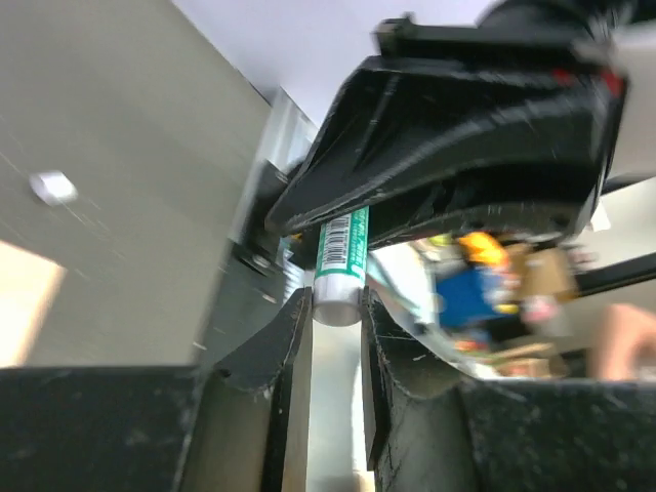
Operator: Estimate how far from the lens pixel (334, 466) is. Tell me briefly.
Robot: 52.6 centimetres.
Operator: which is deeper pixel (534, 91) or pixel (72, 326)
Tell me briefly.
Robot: That's pixel (72, 326).
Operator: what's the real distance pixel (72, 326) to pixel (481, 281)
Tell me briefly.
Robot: It's about 317.6 centimetres.
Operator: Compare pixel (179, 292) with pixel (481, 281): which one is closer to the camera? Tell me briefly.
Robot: Pixel (179, 292) is the nearer one.
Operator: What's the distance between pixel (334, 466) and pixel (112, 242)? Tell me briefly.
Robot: The distance is about 39.2 centimetres.
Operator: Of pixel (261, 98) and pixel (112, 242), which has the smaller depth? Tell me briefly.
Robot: Pixel (112, 242), it seems.
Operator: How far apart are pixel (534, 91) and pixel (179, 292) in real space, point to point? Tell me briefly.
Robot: Approximately 40.2 centimetres.
